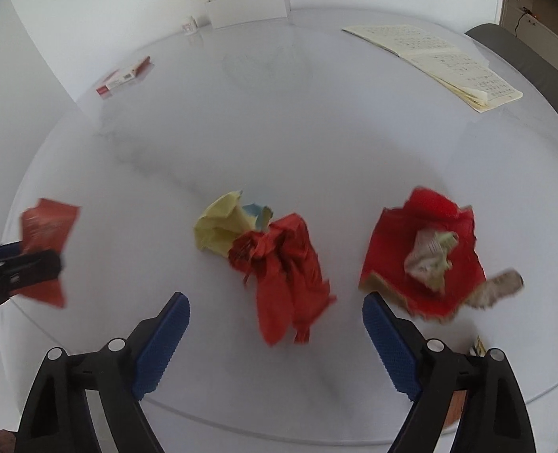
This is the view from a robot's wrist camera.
**the depth at point 427,277?**
11.6 cm

**how far apart point 224,328 and point 438,352**
12.8 cm

**Estimate the true distance between point 427,277 and point 389,47.**
37.6 cm

**Estimate depth: point 221,137.**
23.1 cm

**Looking at this photo, what's the depth of point 449,110?**
21.0 cm

**Estimate the distance between the camera and point 438,352.**
6.3 cm

**From this vantage point, how far off is point 358,337?**
13.4 cm

